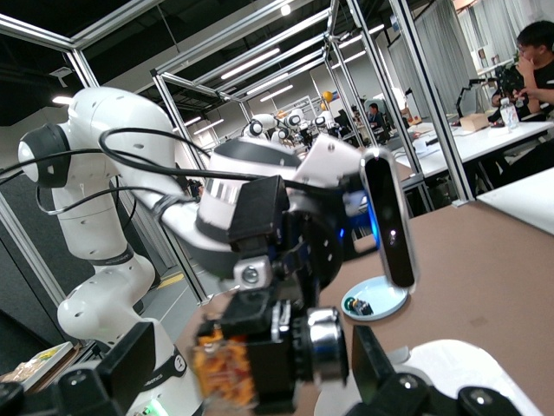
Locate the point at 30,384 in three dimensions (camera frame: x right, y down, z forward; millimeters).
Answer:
(-950, 680, 1289)

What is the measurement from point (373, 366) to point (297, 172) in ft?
0.629

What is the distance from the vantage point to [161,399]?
2.417ft

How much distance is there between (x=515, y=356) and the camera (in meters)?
0.568

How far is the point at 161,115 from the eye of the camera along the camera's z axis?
0.507m

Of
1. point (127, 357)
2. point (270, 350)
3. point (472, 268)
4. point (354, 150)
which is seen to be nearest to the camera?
point (127, 357)

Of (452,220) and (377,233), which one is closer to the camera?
(377,233)

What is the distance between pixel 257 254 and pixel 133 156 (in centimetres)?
32.6

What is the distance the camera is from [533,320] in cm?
62.3

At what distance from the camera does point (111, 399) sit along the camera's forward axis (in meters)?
0.112

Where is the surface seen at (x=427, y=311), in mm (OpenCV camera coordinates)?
(351, 240, 774)

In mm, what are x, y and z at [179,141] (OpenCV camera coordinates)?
(-154, -104, 532)

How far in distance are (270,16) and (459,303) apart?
1589 mm

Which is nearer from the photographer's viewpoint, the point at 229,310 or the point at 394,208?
the point at 229,310

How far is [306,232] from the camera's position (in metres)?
0.259

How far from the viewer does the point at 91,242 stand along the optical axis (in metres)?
0.665

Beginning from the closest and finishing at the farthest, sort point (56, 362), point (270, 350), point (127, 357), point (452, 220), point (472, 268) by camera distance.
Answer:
1. point (127, 357)
2. point (270, 350)
3. point (472, 268)
4. point (452, 220)
5. point (56, 362)

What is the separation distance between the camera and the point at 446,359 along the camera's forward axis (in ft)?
1.440

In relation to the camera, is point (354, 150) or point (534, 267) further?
point (534, 267)

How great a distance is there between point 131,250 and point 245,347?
0.679m

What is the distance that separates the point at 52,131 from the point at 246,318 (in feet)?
1.670

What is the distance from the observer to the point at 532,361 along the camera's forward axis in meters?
0.546

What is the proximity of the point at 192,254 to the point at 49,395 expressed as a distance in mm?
260
